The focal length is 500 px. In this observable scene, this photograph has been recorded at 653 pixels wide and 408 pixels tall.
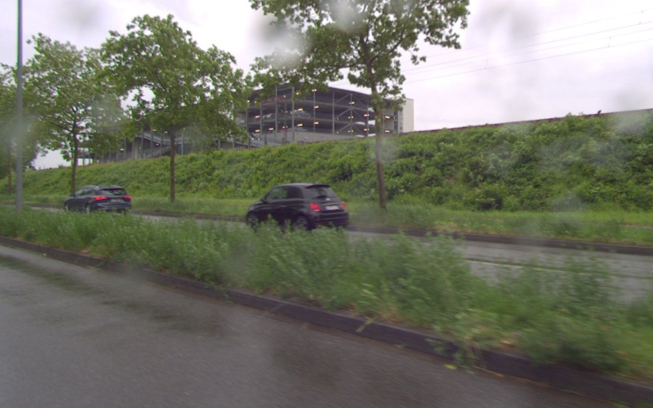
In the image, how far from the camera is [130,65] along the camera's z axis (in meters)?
26.9

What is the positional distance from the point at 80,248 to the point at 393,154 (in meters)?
29.5

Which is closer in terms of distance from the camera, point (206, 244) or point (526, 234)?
point (206, 244)

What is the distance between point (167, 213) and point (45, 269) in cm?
1354

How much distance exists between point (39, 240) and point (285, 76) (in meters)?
8.74

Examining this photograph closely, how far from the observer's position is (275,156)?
49.6 metres

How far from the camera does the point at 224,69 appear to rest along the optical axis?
90.9 feet

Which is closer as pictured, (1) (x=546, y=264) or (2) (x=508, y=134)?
(1) (x=546, y=264)

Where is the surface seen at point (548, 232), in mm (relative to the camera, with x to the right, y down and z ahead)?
(5494, 683, 12110)

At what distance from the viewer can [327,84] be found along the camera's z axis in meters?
20.5

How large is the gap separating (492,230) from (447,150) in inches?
845

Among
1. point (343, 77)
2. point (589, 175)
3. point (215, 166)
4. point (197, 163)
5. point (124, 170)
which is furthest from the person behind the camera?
point (124, 170)

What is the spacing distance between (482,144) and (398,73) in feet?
50.9

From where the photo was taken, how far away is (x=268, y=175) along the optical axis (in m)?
46.7

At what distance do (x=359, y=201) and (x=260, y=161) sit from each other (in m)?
37.3

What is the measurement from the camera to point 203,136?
27913mm

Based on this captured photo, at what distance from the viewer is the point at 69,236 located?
1043cm

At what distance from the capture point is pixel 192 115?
26.9m

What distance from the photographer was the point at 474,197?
89.4 ft

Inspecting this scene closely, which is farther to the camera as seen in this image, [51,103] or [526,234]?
[51,103]

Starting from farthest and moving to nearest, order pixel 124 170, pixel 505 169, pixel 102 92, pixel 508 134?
pixel 124 170 > pixel 102 92 > pixel 508 134 > pixel 505 169

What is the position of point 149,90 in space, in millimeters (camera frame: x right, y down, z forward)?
(-9541, -6051, 27887)

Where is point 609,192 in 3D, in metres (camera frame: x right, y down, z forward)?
(13.13, -0.49, 22.35)
